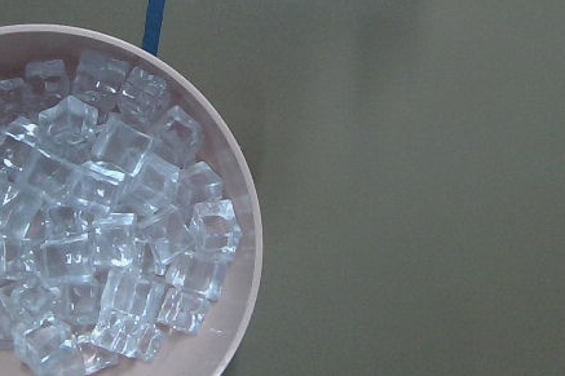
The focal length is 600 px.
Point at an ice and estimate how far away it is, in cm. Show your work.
Position in the image: (120, 144)
Opposite edges: (100, 134), (144, 156)
Size in pixels = sqrt((144 - 100)^2 + (156 - 134)^2) = 49 px
Real size ≈ 2.5 cm
Depth = focal length * real size / size in pixels = 600 * 2.5 / 49 = 30.6 cm
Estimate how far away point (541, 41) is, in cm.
37.6
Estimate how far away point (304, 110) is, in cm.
37.2
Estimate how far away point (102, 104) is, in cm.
31.1
